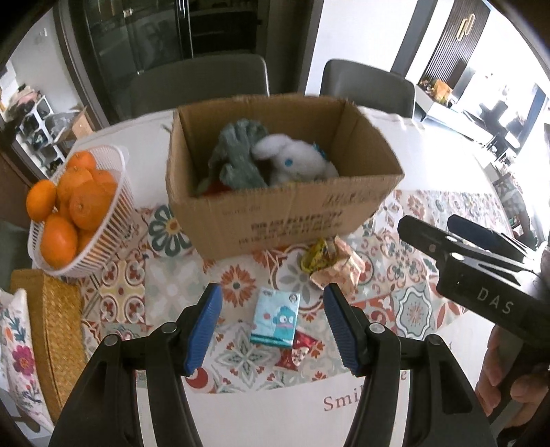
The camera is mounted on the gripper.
Is the tissue pack small enough across to fit a 10 centimetres opening?
=> yep
Which has more distance from the camera: the box or the plush?
=> the plush
